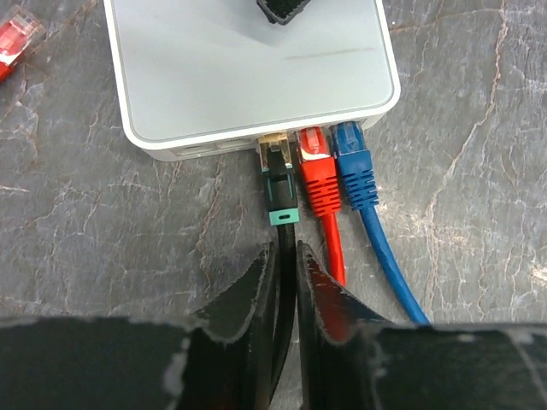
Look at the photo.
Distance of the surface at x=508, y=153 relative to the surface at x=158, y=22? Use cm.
15.6
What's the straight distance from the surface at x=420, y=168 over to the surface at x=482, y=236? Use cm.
4.0
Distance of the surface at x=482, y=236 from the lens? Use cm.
15.8
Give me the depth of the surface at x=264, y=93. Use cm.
13.6
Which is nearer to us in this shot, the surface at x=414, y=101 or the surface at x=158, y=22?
surface at x=158, y=22
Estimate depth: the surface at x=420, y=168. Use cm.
15.9
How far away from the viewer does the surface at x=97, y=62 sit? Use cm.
15.8
